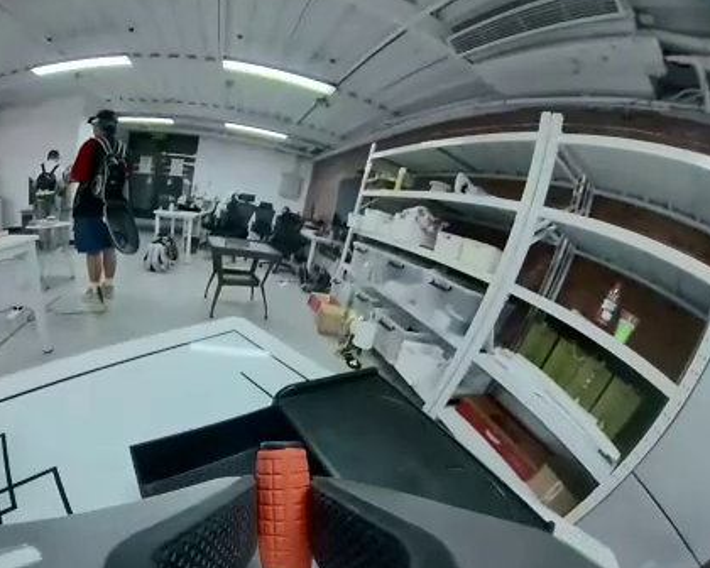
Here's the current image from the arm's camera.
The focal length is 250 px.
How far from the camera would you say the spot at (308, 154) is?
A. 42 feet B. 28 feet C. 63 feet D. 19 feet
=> D
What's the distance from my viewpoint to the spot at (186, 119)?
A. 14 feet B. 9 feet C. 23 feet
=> A
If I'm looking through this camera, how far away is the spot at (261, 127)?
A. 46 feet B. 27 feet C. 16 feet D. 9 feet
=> C
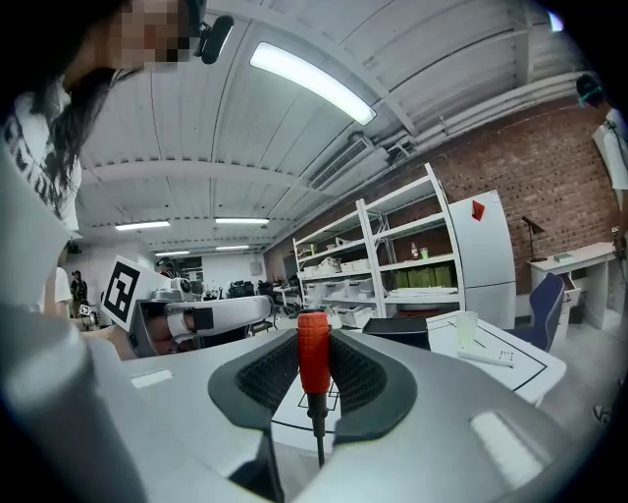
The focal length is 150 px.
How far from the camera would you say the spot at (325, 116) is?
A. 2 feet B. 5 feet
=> B
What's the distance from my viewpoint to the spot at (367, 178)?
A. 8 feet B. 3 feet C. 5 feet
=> A
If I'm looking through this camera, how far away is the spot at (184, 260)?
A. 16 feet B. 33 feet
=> A
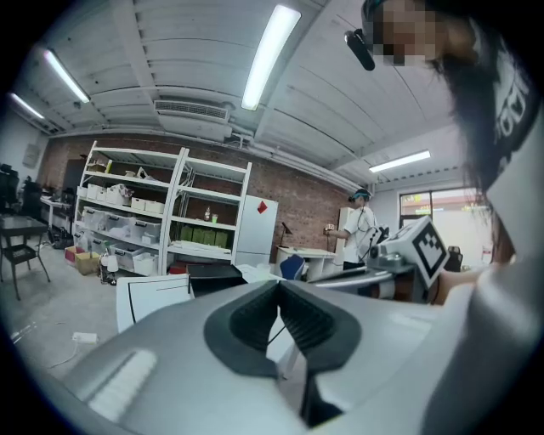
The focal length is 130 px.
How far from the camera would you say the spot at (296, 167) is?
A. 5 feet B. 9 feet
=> B
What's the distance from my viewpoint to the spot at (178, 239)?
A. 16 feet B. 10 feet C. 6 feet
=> C
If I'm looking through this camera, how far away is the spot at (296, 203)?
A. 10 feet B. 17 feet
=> A
